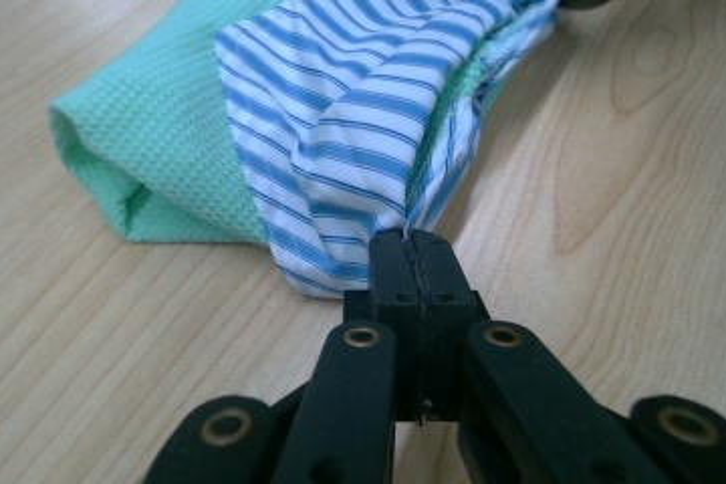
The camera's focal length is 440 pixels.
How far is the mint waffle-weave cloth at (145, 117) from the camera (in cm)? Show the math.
Real span ≈ 4.9 cm
Endpoints: (49, 113), (226, 122)
Span in the image = √((226 - 49)² + (122 - 113)²) = 177 px
Depth = focal length × real span / span in the image = 440 × 4.9 / 177 = 12.2 cm
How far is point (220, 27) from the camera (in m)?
0.150
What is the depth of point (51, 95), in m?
0.183
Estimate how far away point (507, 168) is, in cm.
13.8
